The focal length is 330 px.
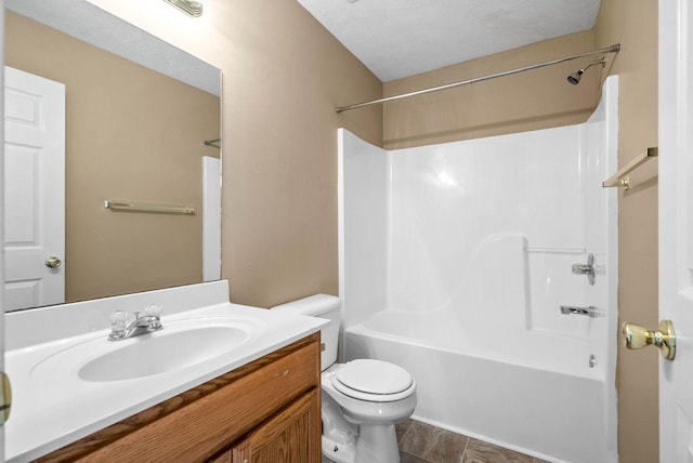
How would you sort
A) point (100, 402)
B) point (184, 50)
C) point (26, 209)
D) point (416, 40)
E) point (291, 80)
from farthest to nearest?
point (416, 40) > point (291, 80) > point (184, 50) > point (26, 209) > point (100, 402)

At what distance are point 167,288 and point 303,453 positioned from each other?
729 mm

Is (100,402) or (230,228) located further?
(230,228)

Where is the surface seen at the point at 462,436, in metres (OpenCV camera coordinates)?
(0.66, 1.15, 1.84)

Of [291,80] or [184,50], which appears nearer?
[184,50]

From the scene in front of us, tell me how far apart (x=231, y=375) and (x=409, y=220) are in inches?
86.2

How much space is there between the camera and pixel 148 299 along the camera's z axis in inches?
43.9

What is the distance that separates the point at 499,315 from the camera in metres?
2.39

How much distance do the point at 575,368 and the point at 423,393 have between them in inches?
31.9

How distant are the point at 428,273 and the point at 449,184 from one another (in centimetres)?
74

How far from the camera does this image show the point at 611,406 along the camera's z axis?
1.53m

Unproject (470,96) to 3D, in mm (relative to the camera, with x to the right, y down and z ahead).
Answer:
(961, -1045, 2533)

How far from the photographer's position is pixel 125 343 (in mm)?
923

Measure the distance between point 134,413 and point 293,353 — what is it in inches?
17.8

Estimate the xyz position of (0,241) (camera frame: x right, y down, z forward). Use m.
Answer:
(-0.33, 0.01, 0.31)

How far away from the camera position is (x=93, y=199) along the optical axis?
101 centimetres

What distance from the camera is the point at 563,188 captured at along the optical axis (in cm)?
224

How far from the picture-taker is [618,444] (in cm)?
151

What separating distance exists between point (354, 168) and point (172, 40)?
4.48 feet

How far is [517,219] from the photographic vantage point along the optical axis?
2.39 m

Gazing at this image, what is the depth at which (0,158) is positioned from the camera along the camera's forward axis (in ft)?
1.01

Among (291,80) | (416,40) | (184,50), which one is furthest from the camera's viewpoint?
(416,40)

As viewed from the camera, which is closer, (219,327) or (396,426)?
(219,327)
